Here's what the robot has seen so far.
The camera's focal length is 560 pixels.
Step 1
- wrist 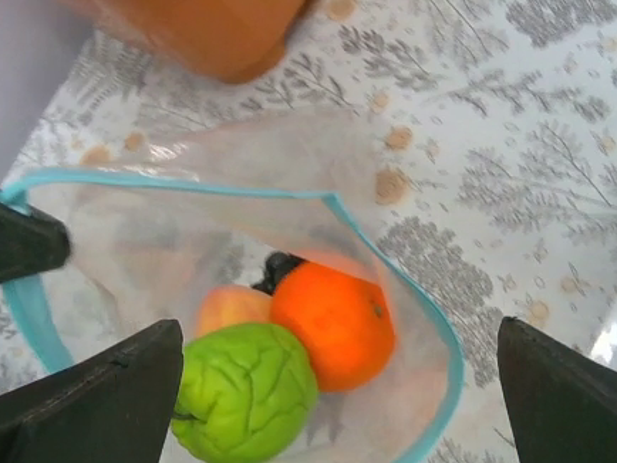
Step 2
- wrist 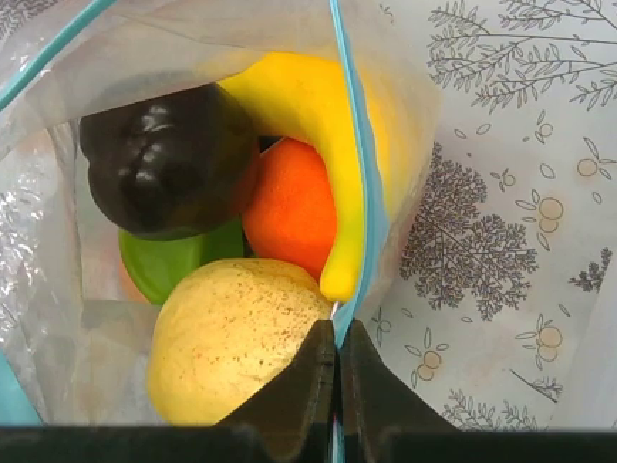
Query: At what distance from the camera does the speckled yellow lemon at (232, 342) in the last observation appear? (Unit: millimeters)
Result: approximately 174 mm
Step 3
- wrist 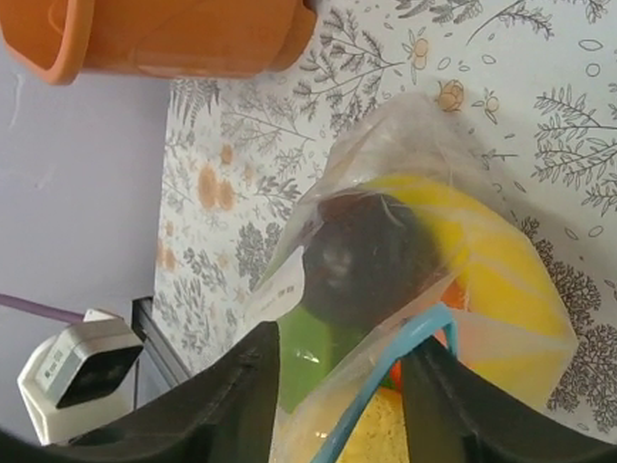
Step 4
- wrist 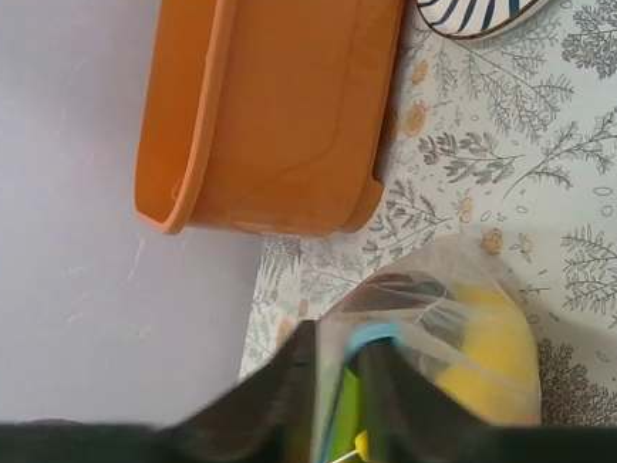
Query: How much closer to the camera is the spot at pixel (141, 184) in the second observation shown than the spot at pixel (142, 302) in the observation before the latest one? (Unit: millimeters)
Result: 586 mm
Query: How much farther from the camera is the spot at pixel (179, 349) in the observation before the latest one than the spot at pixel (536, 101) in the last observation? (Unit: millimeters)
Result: 345 mm
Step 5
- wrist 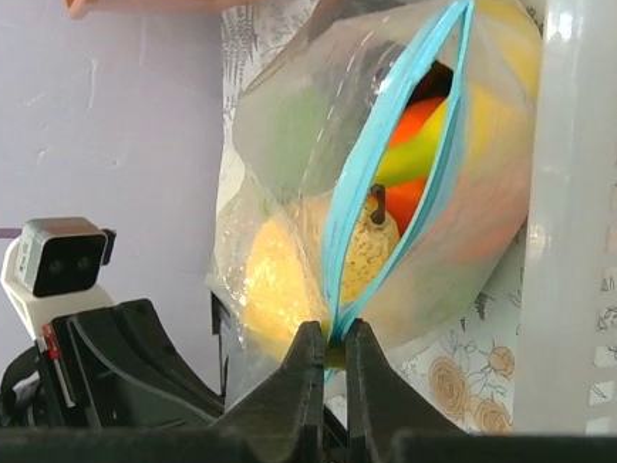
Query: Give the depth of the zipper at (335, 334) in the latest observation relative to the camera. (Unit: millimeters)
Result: approximately 132 mm
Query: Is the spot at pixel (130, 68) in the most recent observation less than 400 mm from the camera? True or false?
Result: false
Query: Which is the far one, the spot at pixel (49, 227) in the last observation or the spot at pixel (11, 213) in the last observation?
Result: the spot at pixel (11, 213) in the last observation
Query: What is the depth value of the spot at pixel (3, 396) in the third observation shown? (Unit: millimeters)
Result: approximately 728 mm
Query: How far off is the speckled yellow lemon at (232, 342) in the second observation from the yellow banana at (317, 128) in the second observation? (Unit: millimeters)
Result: approximately 76 mm
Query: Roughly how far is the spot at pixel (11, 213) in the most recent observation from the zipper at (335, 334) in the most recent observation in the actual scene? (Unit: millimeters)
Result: approximately 653 mm
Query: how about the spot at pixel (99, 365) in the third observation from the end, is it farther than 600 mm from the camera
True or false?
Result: false
